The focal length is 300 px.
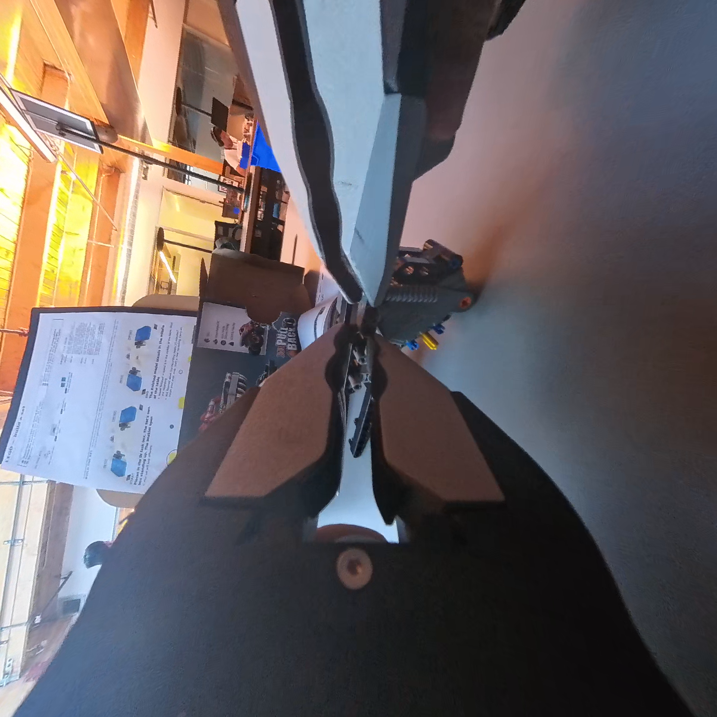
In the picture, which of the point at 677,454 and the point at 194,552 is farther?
the point at 677,454

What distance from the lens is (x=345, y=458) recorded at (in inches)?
10.63

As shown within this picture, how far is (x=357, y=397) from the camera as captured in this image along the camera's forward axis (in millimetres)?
261

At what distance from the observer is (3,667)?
4.75 m

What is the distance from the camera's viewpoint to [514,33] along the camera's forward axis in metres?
0.15

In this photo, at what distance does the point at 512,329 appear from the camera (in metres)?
0.13

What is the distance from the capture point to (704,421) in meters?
0.08

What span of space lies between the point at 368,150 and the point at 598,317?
0.09 meters

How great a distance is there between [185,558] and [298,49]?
13.4cm

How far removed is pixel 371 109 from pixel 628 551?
0.14 meters

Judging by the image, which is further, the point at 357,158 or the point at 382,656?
the point at 357,158

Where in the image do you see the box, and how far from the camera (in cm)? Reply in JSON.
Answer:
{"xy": [240, 349], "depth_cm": 36.9}

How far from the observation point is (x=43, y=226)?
419.1 centimetres

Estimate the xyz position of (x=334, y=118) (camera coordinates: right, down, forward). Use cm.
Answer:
(-0.7, -6.8, 8.5)

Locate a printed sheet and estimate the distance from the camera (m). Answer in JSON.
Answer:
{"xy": [105, 391], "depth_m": 0.491}

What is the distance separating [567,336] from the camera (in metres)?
0.11

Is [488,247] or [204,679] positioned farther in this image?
[488,247]

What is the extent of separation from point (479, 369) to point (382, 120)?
110 millimetres

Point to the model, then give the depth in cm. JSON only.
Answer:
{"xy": [422, 302], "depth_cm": 13.8}

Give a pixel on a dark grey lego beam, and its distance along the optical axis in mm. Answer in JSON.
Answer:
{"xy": [360, 419], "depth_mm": 222}

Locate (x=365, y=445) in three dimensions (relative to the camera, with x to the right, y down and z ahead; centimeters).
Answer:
(0.6, 6.8, 23.6)
